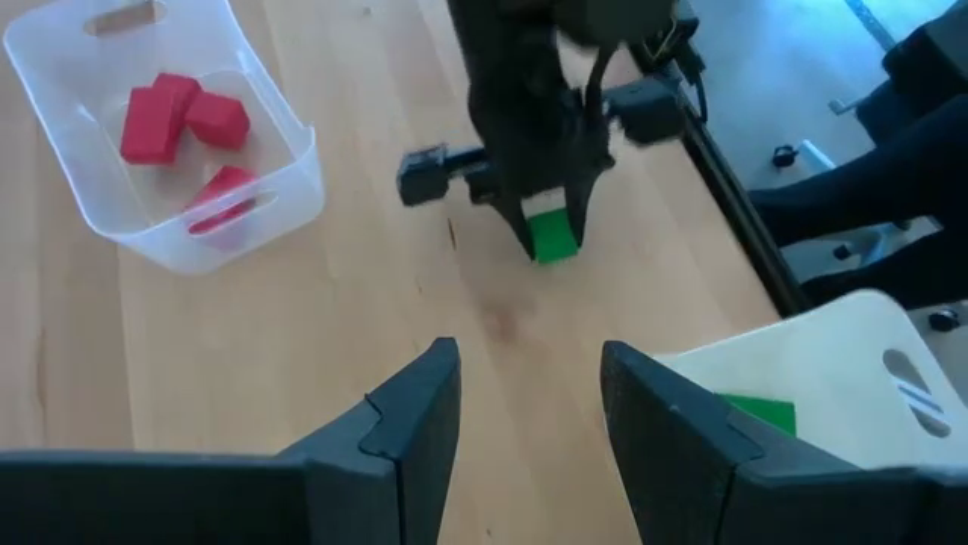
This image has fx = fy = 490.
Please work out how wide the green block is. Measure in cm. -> 2.9 centimeters
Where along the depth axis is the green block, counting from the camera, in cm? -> 36.3 centimeters
